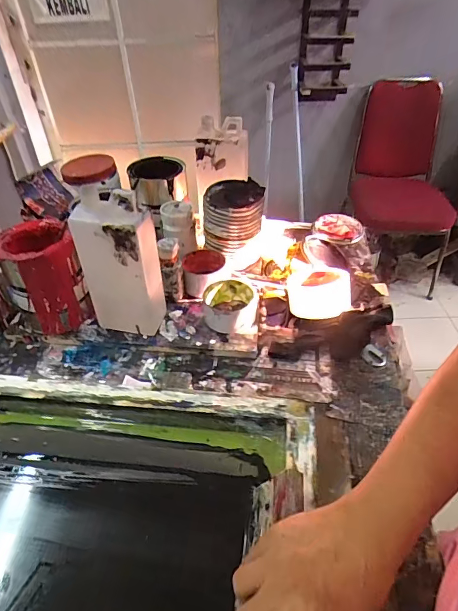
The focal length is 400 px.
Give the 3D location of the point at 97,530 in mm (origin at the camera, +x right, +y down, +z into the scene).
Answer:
(-139, 239, 420)

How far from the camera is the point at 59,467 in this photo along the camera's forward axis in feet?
1.543

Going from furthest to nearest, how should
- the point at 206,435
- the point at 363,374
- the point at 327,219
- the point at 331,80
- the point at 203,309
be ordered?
1. the point at 331,80
2. the point at 327,219
3. the point at 203,309
4. the point at 363,374
5. the point at 206,435

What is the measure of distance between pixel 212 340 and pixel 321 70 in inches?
56.67

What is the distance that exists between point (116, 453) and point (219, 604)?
197 mm

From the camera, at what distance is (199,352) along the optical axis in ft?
1.958

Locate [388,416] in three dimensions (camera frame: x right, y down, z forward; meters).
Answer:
(0.210, 0.146, 0.520)

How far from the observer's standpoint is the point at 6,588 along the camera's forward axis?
37.8cm

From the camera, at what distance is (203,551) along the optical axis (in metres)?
0.413

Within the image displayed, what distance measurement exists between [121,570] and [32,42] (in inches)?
79.66

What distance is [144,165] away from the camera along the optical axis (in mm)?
776

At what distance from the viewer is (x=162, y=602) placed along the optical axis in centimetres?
37.6

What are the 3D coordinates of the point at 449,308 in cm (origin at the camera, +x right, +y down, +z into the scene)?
(104.5, 1.3, 187.8)

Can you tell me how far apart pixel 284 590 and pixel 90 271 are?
432mm

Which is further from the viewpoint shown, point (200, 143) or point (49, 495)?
point (200, 143)

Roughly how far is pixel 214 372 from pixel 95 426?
0.175 meters

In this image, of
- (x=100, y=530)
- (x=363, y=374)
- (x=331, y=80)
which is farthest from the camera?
(x=331, y=80)

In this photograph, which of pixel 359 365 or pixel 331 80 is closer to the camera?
pixel 359 365

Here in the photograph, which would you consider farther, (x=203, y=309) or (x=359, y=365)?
(x=203, y=309)

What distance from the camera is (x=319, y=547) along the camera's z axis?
11.95 inches

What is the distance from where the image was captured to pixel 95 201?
0.503 meters

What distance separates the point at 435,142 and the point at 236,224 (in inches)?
84.55

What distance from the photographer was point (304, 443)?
1.461 ft
